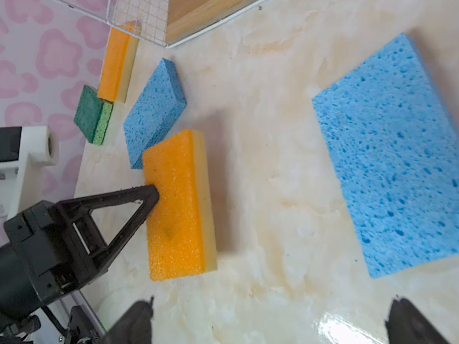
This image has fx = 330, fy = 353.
Query: If a flashlight at the green sponge at (94, 110) were aimed straight at the blue sponge at (421, 207), which way across the photo would its beam point, left or right?
Result: Right.
Query: Which way should the green sponge at (94, 110) slide to reach the farther side edge of the photo, right or left?
Result: Right.
Query: Would a gripper moving from the blue sponge at (421, 207) to the orange sponge at (123, 44) need to go leftward in the frame?
Result: Yes.
Query: Viewing this photo on a small screen that starts at the top and scrolls down, which of the orange sponge at (123, 44) or the green sponge at (94, 110) comes into view first?
Result: The orange sponge.
